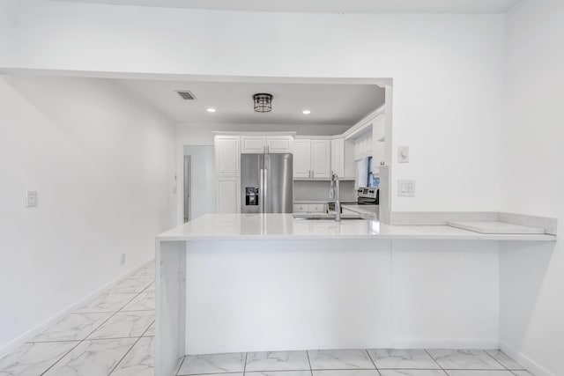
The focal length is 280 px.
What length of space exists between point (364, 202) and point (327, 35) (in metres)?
2.62

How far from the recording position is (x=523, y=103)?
1.80 metres

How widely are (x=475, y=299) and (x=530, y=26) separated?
5.95 feet

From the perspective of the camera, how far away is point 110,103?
315 centimetres

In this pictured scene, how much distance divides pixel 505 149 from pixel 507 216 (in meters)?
0.46

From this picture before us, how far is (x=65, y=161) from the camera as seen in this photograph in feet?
8.12

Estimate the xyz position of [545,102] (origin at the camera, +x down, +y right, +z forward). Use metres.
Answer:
(-0.50, 1.54, 1.65)

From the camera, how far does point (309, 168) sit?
5.09 m

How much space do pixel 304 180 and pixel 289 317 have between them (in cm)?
364

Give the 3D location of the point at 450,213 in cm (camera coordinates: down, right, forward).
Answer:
(18, 120, 201)

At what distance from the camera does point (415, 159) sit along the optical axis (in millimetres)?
2012

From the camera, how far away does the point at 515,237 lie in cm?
158

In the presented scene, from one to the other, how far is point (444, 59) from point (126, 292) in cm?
358

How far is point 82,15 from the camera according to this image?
1866 millimetres

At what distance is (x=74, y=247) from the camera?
257 cm

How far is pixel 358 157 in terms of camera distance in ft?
15.2

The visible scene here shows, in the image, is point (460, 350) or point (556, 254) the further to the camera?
point (460, 350)

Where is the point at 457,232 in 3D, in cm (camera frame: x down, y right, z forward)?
(26, 102, 164)

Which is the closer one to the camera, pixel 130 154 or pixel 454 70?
pixel 454 70

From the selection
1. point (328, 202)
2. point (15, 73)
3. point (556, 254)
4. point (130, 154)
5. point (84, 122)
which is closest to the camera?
point (556, 254)

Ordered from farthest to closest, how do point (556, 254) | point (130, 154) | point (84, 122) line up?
1. point (130, 154)
2. point (84, 122)
3. point (556, 254)

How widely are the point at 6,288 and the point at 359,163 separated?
176 inches

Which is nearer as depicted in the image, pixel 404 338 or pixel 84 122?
pixel 404 338
